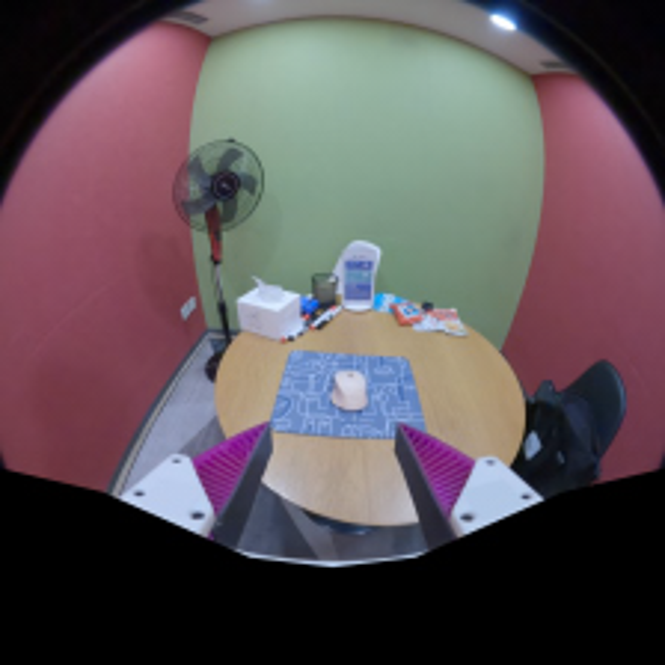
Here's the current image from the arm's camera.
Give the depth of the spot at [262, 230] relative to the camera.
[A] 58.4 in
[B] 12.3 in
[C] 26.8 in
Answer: A
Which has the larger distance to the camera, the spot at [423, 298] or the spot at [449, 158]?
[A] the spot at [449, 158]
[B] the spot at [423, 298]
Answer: B
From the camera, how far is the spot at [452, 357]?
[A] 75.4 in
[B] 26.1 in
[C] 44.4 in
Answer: B
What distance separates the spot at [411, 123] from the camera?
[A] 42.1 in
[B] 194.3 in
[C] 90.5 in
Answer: A
